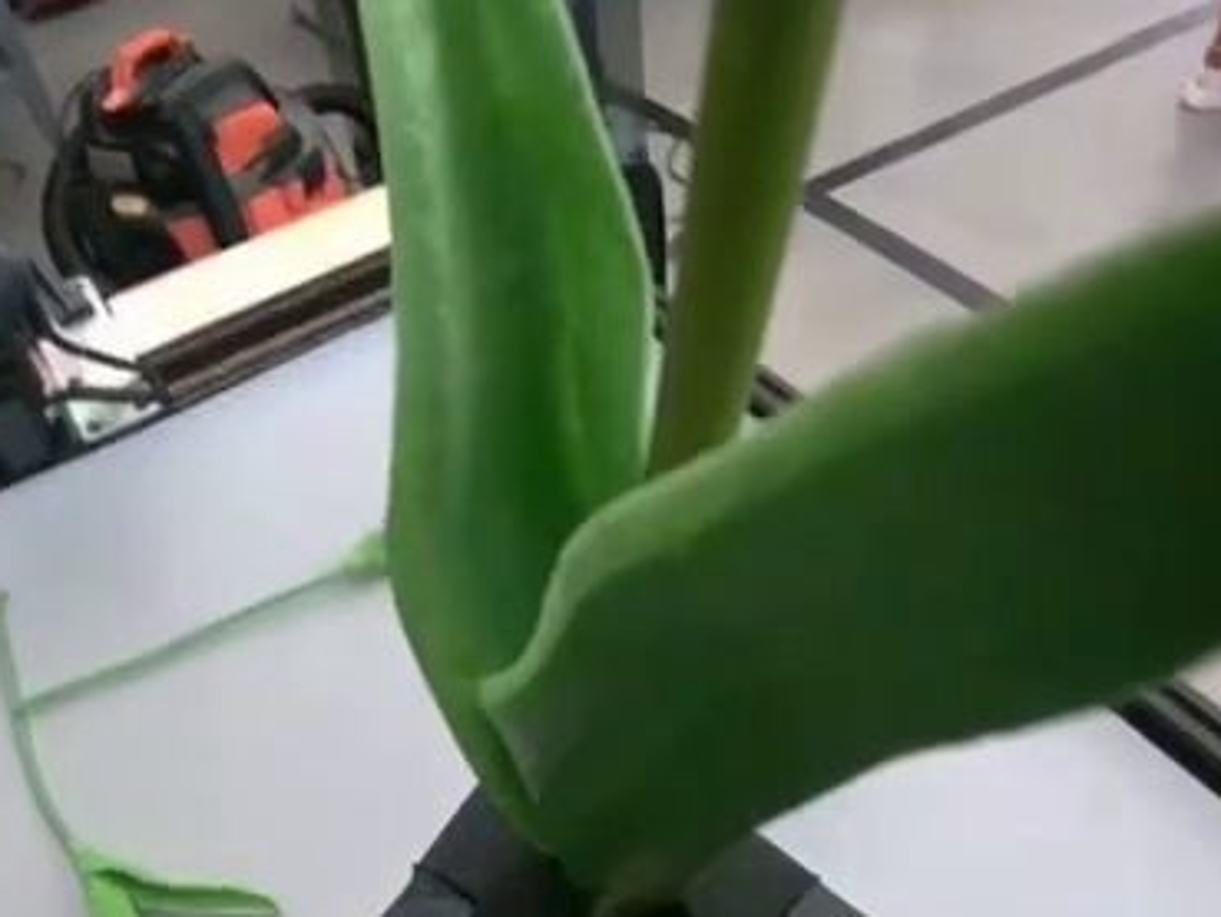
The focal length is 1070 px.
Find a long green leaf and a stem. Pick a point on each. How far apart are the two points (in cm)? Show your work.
Long green leaf: at (1202, 445), depth ≈ 4.5 cm
Stem: at (719, 306), depth ≈ 7.6 cm
Difference in the image plane ≈ 2.0 cm
Depth difference = 7.6 - 4.5 = 3.1 cm
Straight-line distance = √(difference in the image plane² + depth difference²) = √(2.0² + 3.1²) = 3.7 cm
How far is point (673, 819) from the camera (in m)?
0.073
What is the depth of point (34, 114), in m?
2.578
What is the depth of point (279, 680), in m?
0.518
